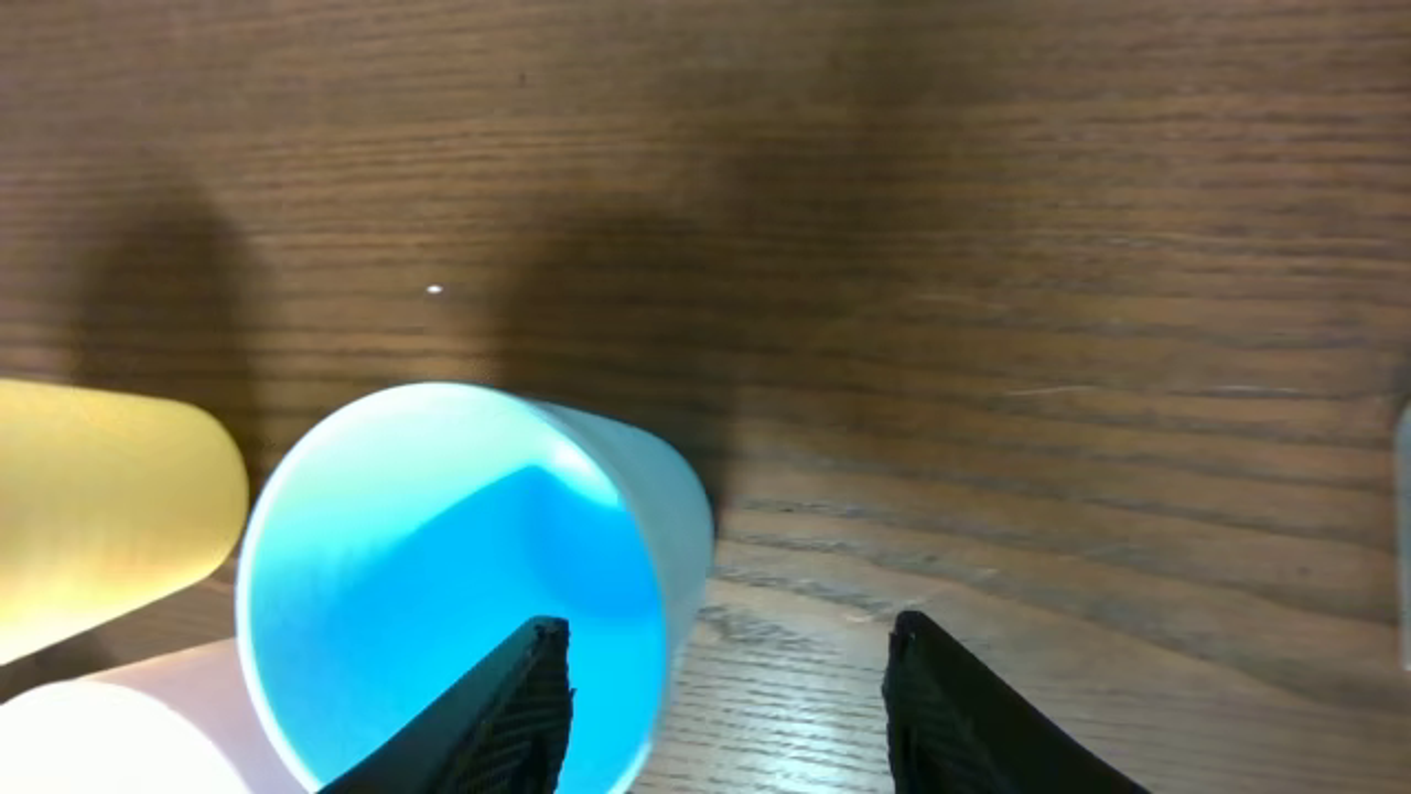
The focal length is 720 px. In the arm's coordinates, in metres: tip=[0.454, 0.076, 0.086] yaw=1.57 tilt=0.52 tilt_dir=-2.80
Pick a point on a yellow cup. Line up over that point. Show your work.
Yellow cup: at (124, 486)
Spot straight below the gripper: (773, 540)
Offset right in the picture ≈ -0.155 m
Offset up in the picture ≈ 0.013 m
Picture right, in the arm's axes = (cos(yaw), sin(yaw)) = (cos(1.57), sin(1.57)) = (0.001, 1.000)
Picture up, in the arm's axes = (-sin(yaw), cos(yaw)) = (-1.000, 0.001)
Move = offset right × picture right + offset up × picture up = -0.155 × (0.001, 1.000) + 0.013 × (-1.000, 0.001) = (-0.013, -0.155) m
Target = tip + move = (0.454, 0.076) + (-0.013, -0.155) = (0.441, -0.079) m
Length of the move = √((-0.013)² + (-0.155)²) = 0.156 m
Lined up before moving (within 0.02 m)? 0.156 ≥ 0.02, so no
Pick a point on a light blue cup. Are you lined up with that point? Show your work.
Light blue cup: at (472, 508)
Spot straight below the gripper: (773, 540)
Offset right in the picture ≈ -0.070 m
Offset up in the picture ≈ 0.009 m
Picture right, in the arm's axes = (cos(yaw), sin(yaw)) = (cos(1.57), sin(1.57)) = (0.001, 1.000)
Picture up, in the arm's axes = (-sin(yaw), cos(yaw)) = (-1.000, 0.001)
Move = offset right × picture right + offset up × picture up = -0.070 × (0.001, 1.000) + 0.009 × (-1.000, 0.001) = (-0.009, -0.070) m
Target = tip + move = (0.454, 0.076) + (-0.009, -0.070) = (0.445, 0.006) m
Length of the move = √((-0.009)² + (-0.070)²) = 0.071 m
Lined up (within 0.02 m)? 0.071 ≥ 0.02, so no
